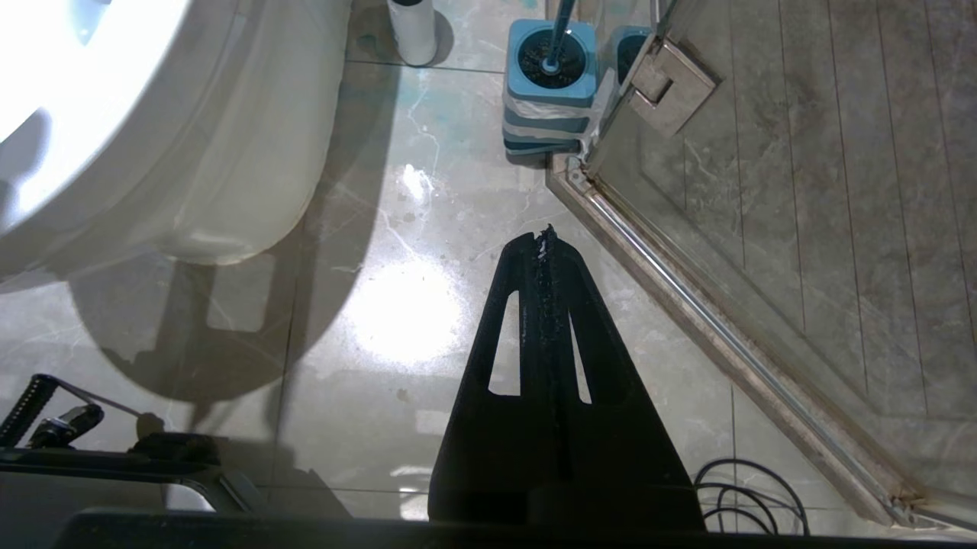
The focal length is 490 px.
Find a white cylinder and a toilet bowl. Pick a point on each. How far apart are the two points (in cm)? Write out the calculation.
White cylinder: pixel (422, 43), depth ≈ 69.2 cm
Toilet bowl: pixel (168, 107), depth ≈ 30.8 cm
Offset in the image plane ≈ 24.8 cm
Depth offset = 69.2 - 30.8 = 38.4 cm
Straight-line distance = sqrt(offset in the image plane^2 + depth offset^2) = sqrt(24.8^2 + 38.4^2) = 45.7 cm
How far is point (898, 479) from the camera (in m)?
0.57
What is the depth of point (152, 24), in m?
0.29
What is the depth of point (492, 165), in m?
0.70
